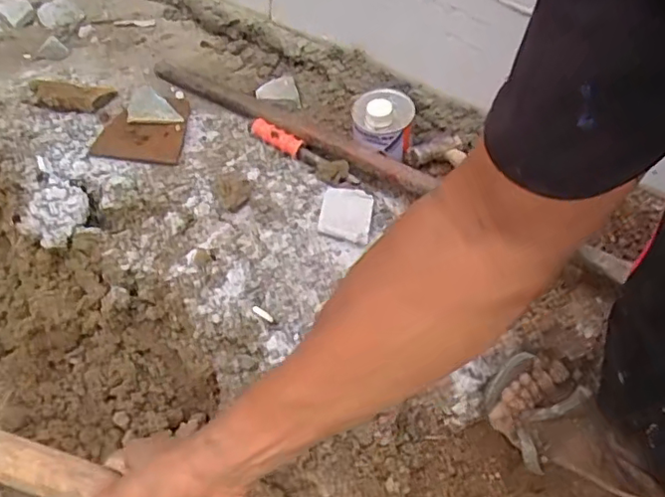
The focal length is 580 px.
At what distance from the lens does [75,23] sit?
3.540ft

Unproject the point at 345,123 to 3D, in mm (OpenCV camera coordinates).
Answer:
(22, -209, 958)

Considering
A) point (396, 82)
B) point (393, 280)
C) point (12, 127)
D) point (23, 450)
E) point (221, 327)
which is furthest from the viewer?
point (396, 82)

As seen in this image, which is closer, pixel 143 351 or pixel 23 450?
pixel 23 450

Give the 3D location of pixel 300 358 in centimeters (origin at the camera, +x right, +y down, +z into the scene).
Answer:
(-2.2, 7.2, 38.7)

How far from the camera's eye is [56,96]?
2.824ft

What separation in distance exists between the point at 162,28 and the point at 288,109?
1.098 feet

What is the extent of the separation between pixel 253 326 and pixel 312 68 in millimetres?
534

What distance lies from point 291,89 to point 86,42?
38.5cm

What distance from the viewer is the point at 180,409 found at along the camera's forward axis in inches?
29.59

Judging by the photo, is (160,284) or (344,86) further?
(344,86)

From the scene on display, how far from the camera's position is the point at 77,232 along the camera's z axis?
0.782 meters

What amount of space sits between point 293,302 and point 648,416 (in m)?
0.397

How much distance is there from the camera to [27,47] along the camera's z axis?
40.16 inches

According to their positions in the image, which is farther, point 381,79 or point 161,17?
point 161,17

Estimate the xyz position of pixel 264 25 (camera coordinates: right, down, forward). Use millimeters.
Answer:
(-125, -408, 1038)

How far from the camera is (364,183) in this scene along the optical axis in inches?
34.55

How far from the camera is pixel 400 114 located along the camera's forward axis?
0.865 m

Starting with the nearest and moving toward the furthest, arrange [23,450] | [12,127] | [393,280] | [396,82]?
[393,280] → [23,450] → [12,127] → [396,82]

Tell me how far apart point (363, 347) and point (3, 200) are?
0.696 metres

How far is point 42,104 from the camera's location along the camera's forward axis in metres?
0.869

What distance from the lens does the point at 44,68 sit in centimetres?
96.8

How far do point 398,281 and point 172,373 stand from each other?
0.492m
